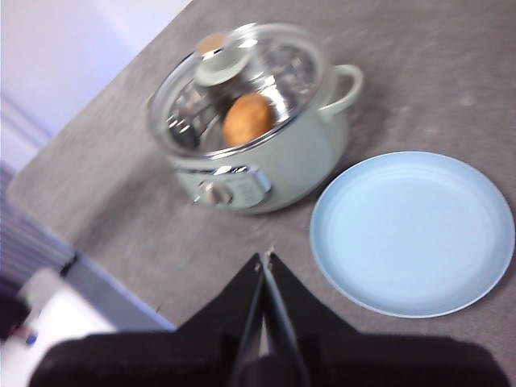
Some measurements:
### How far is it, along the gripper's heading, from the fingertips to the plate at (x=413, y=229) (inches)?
The plate at (x=413, y=229): 9.6in.

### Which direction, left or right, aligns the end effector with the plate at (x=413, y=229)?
Right, as far as I can tell.

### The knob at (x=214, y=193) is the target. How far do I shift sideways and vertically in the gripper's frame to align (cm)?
It's 5.8cm left and 8.1cm down.

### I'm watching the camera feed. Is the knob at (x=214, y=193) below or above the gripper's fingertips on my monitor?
In the shot, the knob at (x=214, y=193) is above the gripper's fingertips.

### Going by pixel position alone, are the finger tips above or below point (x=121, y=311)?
In the photo, the finger tips are above point (x=121, y=311).

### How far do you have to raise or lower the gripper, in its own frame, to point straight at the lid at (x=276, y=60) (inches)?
It's 2.4in up in the gripper's frame.

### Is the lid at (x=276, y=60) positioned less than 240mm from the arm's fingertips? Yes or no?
no

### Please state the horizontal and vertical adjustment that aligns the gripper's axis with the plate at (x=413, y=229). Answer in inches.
Move the gripper 6.5in right and 4.4in down.

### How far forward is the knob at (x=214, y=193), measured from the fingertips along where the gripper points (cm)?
27.7cm forward.

